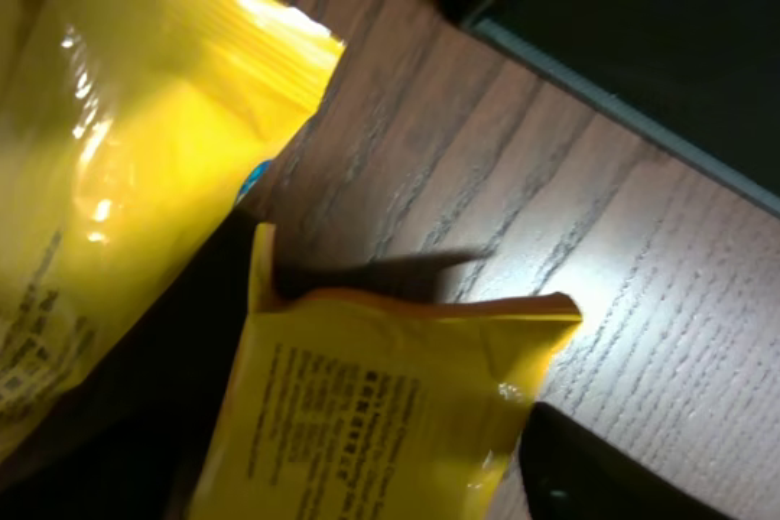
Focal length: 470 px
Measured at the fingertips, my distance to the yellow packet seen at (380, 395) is 2.7 centimeters.
